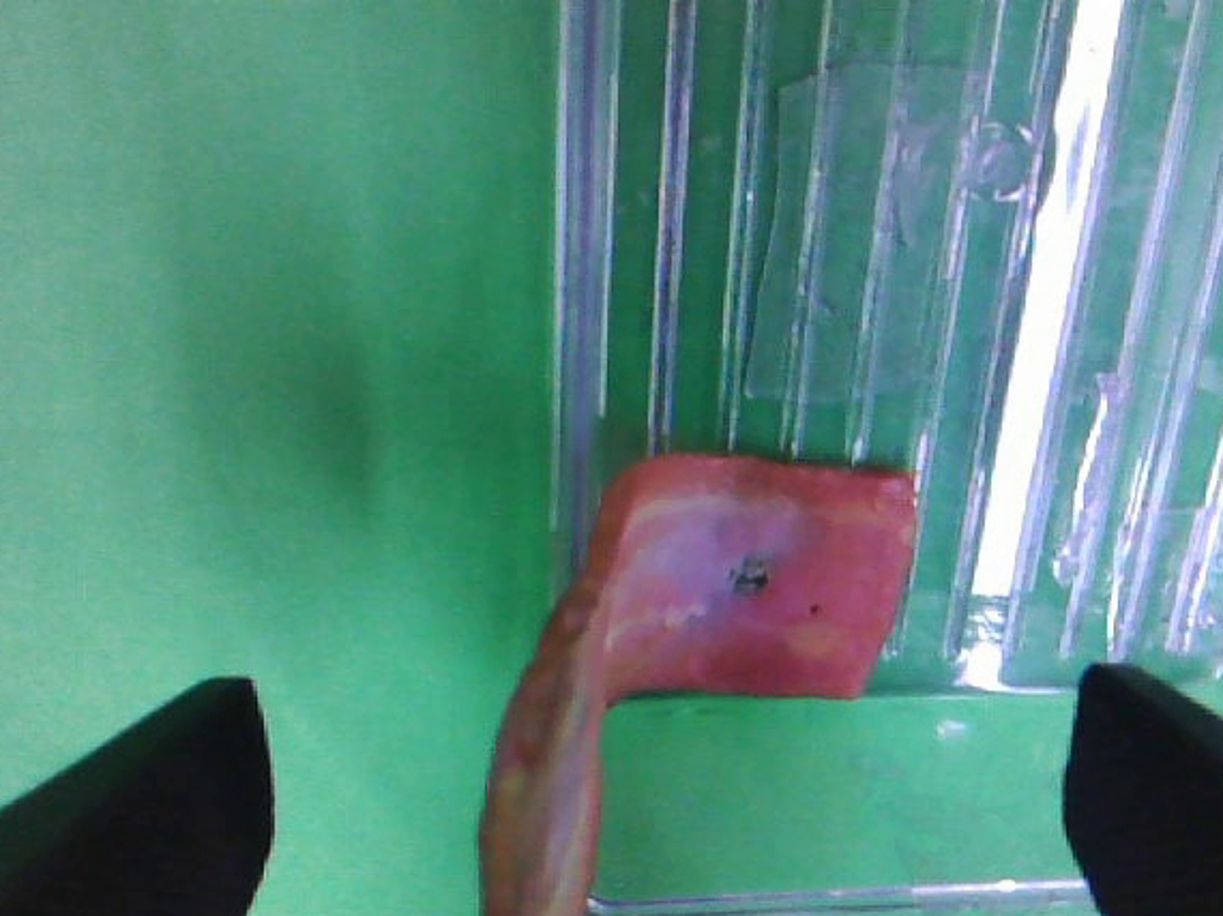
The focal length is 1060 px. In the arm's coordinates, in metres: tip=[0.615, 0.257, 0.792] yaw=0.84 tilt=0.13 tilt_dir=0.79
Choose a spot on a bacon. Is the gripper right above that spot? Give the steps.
Bacon: pixel (739, 601)
Going straight down, the gripper lands at: (622, 557)
Offset right in the picture ≈ 0.021 m
Offset up in the picture ≈ -0.012 m
Picture right, in the arm's axes = (cos(yaw), sin(yaw)) = (cos(0.84), sin(0.84)) = (0.667, 0.745)
Picture up, in the arm's axes = (-sin(yaw), cos(yaw)) = (-0.745, 0.667)
Move = offset right × picture right + offset up × picture up = 0.021 × (0.667, 0.745) + (-0.012) × (-0.745, 0.667) = (0.023, 0.008) m
New position = tip + move = (0.615, 0.257) + (0.023, 0.008) = (0.638, 0.265) m
Length of the move = √(0.023² + 0.008²) = 0.024 m
Lined up (within 0.02 m)? 0.024 ≥ 0.02, so no
